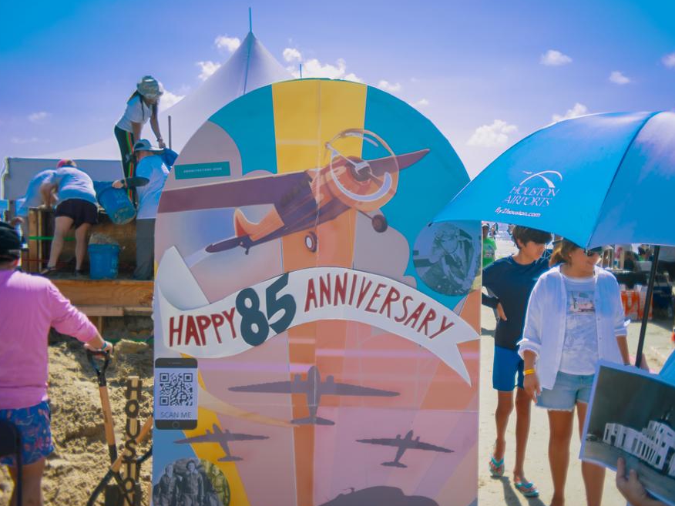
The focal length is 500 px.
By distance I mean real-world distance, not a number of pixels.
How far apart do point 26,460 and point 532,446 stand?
3.98m

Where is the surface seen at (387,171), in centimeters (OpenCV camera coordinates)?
(24, -38, 232)

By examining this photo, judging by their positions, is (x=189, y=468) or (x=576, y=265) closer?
(x=189, y=468)

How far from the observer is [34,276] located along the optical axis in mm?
2803

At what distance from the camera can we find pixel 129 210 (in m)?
5.97

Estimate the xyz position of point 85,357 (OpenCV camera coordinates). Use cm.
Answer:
(-269, 112, 546)

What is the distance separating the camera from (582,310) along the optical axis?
3.12m

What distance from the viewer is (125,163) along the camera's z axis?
255 inches

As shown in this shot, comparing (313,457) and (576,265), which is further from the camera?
(576,265)

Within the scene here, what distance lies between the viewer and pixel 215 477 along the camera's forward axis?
7.73 feet

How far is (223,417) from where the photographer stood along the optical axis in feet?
7.73

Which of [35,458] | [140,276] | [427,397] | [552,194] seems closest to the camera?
[552,194]

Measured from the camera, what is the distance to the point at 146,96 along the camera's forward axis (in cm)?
658

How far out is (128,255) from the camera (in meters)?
6.54

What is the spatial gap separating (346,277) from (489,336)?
746cm

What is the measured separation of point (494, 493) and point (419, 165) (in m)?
2.77

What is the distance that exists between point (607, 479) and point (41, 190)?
6.98m

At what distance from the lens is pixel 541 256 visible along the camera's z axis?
156 inches

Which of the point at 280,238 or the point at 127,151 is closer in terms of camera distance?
the point at 280,238

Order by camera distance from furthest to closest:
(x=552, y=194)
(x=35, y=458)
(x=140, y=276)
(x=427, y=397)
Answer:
(x=140, y=276) > (x=35, y=458) > (x=427, y=397) > (x=552, y=194)

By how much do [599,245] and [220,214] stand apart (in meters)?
1.60

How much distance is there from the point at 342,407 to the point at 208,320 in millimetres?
753

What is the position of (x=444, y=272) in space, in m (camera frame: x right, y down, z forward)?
(0.51, 0.09, 2.33)
